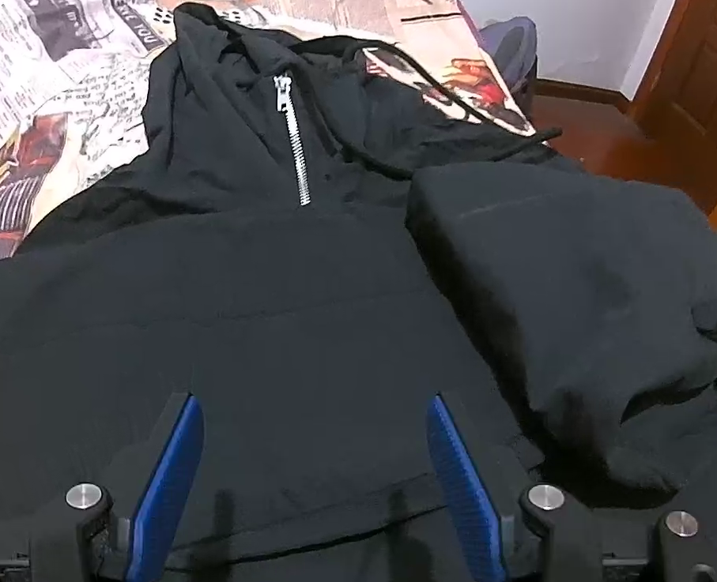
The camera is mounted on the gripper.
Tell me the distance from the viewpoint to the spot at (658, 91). In camera coordinates, the spot at (658, 91) has a depth of 1.735 m.
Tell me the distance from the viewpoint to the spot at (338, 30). In camera coordinates, the spot at (338, 30) has a depth of 0.586 m.
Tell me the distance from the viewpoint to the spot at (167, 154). In camera coordinates, the spot at (167, 154) has a depth of 0.291 m.
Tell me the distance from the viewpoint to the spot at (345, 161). In camera coordinates, the spot at (345, 161) has a depth of 0.303 m.
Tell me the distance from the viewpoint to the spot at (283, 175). In camera coordinates, the spot at (283, 175) has a depth of 0.299 m.
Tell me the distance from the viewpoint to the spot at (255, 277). In camera coordinates, the spot at (255, 277) has a depth of 0.261 m.
